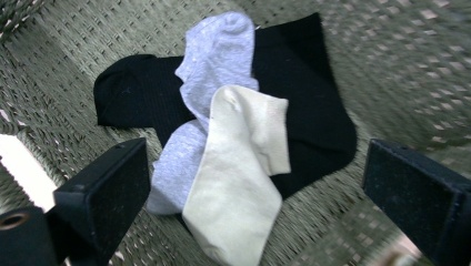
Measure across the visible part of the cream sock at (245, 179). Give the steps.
True size ≈ 6.6 cm
Opposite edges: (199, 167), (275, 187)
Apparent size = √((275 - 199)² + (187 - 167)²) = 79 px
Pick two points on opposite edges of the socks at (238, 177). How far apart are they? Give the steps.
True size ≈ 6.6 cm
Opposite edges: (199, 167), (275, 187)
Apparent size = √((275 - 199)² + (187 - 167)²) = 79 px
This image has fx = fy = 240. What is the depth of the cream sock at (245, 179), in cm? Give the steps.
Distance = focal length × true size / apparent size = 240 × 6.6 / 79 = 20.1 cm
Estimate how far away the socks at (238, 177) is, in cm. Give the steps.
Distance = focal length × true size / apparent size = 240 × 6.6 / 79 = 20.1 cm
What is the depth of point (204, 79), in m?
0.21
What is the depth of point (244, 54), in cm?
22.8
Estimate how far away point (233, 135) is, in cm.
19.1
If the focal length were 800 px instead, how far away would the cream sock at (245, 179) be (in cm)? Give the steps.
Distance = focal length × true size / apparent size = 800 × 6.6 / 79 = 66.8 cm
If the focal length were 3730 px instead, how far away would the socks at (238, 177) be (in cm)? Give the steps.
Distance = focal length × true size / apparent size = 3730 × 6.6 / 79 = 311.6 cm
